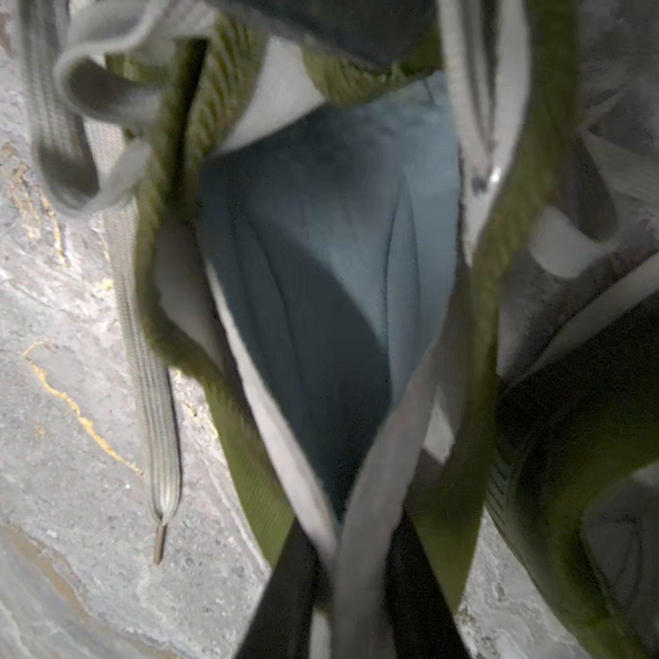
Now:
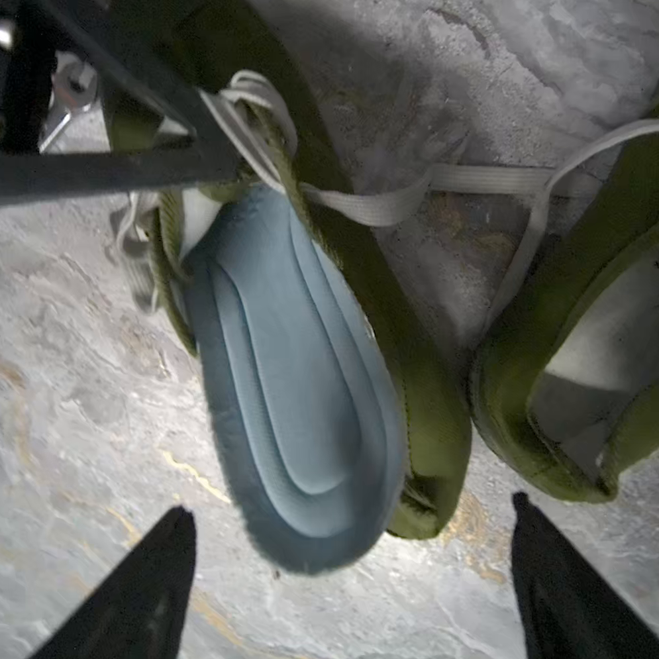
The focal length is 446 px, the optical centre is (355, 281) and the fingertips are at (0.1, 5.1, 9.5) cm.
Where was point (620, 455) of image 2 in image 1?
out of view
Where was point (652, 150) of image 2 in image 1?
out of view
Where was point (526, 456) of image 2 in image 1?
[574, 594]
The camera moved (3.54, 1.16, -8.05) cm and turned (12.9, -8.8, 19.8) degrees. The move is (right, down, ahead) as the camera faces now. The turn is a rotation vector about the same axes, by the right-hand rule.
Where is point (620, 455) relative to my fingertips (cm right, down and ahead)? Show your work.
In image 1: out of view, so can't triangulate
Depth ≈ 16.4 cm
Right of the camera ≈ 9.8 cm
Down from the camera ≈ 6.0 cm
Offset = (right, down, depth) - fingertips = (9.8, 6.0, 16.4) - (0.1, 5.1, 9.5) = (9.7, 0.9, 6.9) cm
Would the fingertips close on that exact spot? no
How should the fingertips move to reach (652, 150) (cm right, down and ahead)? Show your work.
In image 1: out of view, so can't triangulate
Depth ≈ 16.4 cm
Right of the camera ≈ 11.0 cm
Down from the camera ≈ -4.5 cm
Offset = (right, down, depth) - fingertips = (11.0, -4.5, 16.4) - (0.1, 5.1, 9.5) = (10.9, -9.6, 6.9) cm
Would the fingertips close on that exact spot? no
